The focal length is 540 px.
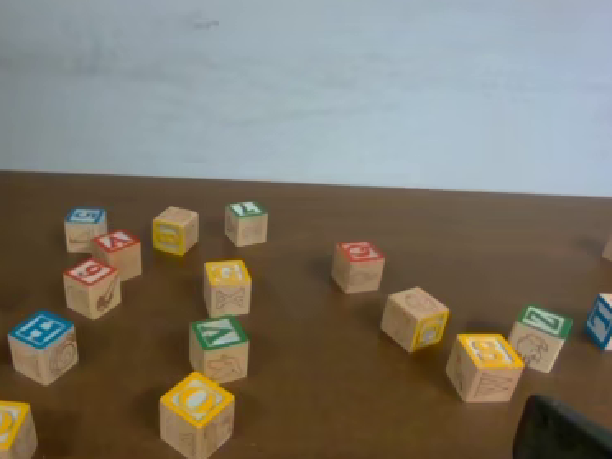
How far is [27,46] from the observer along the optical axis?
0.521 m

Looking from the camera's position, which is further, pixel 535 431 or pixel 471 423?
pixel 471 423

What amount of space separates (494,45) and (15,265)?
1.677 feet

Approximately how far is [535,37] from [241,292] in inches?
16.25

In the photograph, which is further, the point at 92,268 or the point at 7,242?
the point at 7,242

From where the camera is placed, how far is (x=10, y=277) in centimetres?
40.4

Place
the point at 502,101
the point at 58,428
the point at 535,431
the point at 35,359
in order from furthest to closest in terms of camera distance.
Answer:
1. the point at 502,101
2. the point at 35,359
3. the point at 58,428
4. the point at 535,431

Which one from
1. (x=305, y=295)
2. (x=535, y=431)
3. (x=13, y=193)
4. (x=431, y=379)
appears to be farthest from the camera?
(x=13, y=193)

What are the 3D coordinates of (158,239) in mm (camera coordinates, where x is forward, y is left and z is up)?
(462, 131, -9)

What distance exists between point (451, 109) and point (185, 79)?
0.289 meters

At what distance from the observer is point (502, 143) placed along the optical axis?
2.098ft

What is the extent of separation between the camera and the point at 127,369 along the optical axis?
13.10 inches

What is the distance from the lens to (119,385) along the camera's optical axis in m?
0.320

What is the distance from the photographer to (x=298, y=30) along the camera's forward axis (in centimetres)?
55.1

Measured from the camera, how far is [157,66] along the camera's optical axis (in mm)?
549

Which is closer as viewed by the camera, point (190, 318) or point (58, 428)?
point (58, 428)

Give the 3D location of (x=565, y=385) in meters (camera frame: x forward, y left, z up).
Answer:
(0.380, -0.169, -0.104)

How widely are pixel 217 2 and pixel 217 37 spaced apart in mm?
32

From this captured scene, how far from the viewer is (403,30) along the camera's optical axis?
0.564 meters

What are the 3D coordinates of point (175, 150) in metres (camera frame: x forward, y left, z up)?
(0.595, 0.149, 0.090)

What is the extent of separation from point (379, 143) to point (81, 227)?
341 mm

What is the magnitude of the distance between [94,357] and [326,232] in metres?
0.264

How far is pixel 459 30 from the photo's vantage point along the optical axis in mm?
572
